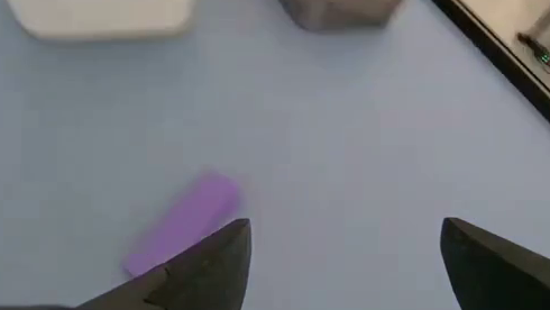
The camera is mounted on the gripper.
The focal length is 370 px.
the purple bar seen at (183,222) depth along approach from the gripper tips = 0.087m
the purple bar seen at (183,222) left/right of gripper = left
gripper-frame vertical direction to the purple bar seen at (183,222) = down
